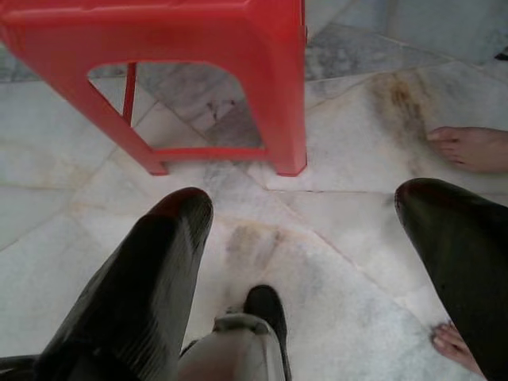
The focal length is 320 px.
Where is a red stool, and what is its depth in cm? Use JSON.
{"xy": [252, 39], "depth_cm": 23.6}
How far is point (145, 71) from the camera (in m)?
0.717
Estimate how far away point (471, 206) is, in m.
0.072
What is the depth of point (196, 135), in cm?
68.6
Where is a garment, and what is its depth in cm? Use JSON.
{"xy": [456, 229], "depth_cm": 7.4}
